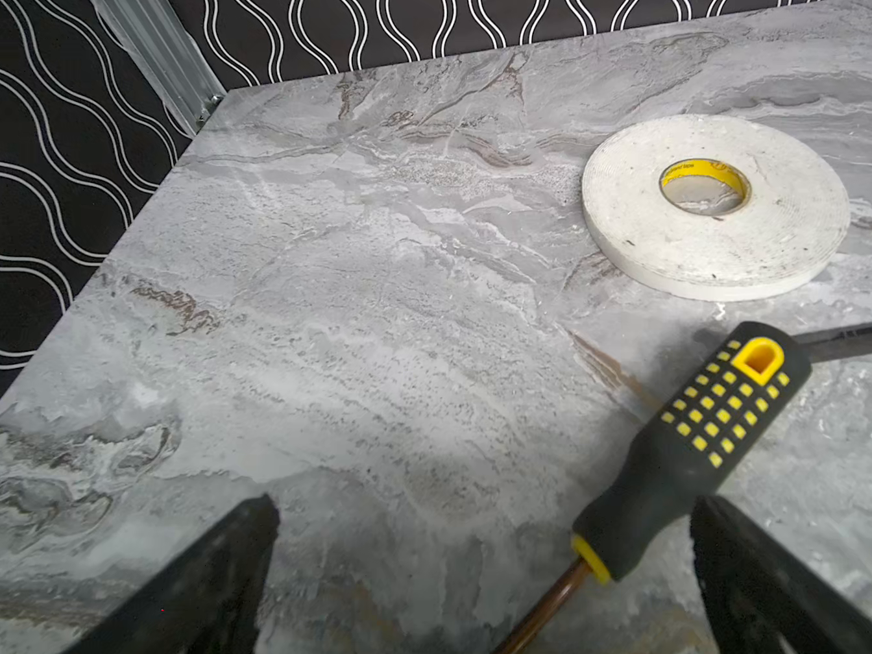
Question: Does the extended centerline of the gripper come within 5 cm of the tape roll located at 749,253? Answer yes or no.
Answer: no

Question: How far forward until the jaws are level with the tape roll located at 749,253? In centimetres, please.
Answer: About 10.8 cm, forward only.

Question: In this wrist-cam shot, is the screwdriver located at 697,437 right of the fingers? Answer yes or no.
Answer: yes

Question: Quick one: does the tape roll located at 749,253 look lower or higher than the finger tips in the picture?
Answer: The tape roll located at 749,253 is higher in the picture.

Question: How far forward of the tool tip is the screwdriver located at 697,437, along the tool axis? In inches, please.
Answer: I'd say 1.3 in.

